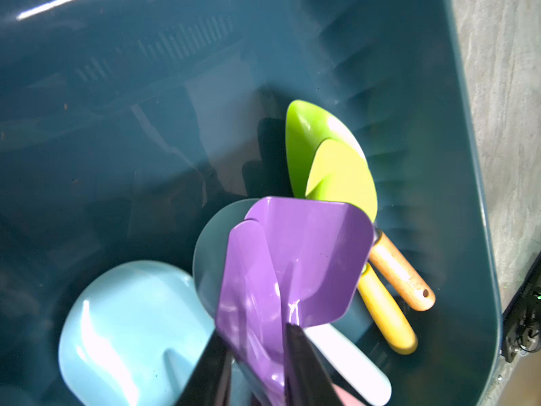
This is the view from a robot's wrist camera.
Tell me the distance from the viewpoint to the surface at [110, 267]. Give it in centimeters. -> 11.0cm
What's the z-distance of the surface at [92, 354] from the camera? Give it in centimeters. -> 10.4cm
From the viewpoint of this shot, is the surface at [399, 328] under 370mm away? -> yep
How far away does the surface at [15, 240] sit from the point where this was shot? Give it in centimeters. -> 9.2cm
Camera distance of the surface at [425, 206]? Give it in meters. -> 0.171m
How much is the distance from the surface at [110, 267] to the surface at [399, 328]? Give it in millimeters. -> 224mm
